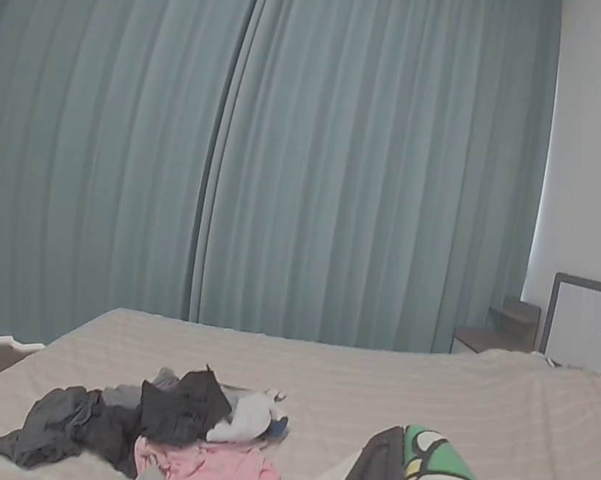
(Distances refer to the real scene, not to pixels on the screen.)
distance from point column 346, row 402 to point column 173, row 343 = 0.65 metres
distance camera to point column 550, row 198 = 1.75 metres
larger camera distance point column 333, row 435 or point column 173, row 343 = Point column 173, row 343
